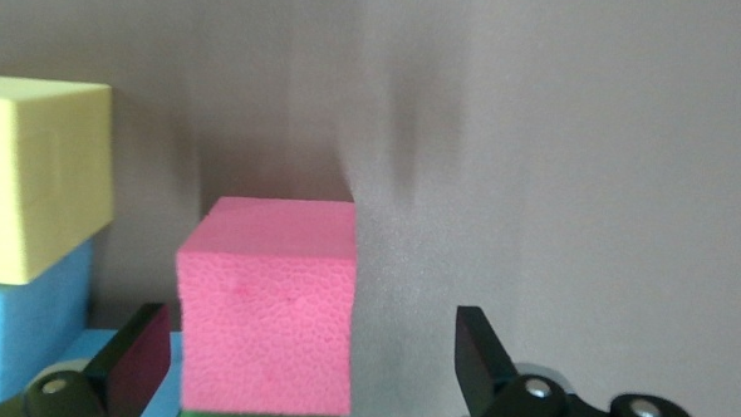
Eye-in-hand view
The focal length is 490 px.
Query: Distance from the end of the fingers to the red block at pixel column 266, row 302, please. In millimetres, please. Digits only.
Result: 29
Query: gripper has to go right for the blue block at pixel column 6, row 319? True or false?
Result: false
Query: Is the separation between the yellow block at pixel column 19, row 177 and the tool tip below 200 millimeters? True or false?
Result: true
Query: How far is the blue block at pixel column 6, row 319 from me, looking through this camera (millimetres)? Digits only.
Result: 159
